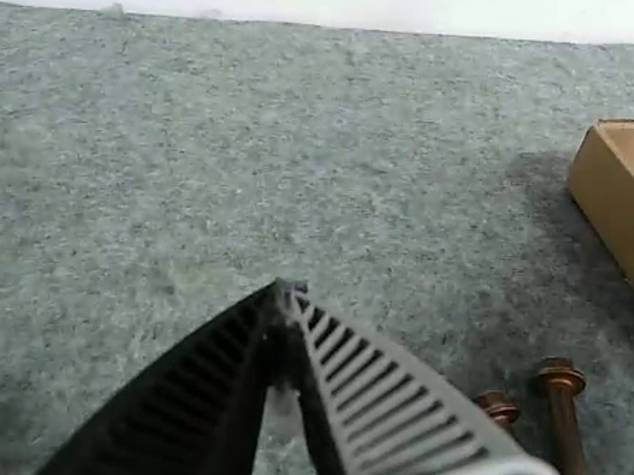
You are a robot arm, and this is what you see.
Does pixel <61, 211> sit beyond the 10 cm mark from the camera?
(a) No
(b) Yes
b
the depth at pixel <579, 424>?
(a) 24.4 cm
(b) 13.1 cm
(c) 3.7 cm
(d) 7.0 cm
a
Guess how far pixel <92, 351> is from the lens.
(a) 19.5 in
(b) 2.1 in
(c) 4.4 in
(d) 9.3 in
d
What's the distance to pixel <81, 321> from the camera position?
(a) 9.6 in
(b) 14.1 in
a
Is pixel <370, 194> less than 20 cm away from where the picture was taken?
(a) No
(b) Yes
a
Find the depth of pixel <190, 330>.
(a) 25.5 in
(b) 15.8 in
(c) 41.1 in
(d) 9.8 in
d
